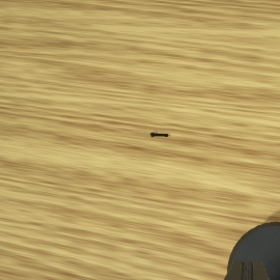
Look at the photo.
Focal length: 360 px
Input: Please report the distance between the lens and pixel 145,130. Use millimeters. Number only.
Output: 396
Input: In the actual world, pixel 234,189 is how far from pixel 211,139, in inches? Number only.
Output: 2.3
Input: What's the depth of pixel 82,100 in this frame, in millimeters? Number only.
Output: 440
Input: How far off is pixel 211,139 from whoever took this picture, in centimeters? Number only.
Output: 36.3
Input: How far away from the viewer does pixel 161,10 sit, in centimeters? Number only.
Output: 44.2
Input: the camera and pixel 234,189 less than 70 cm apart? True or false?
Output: True
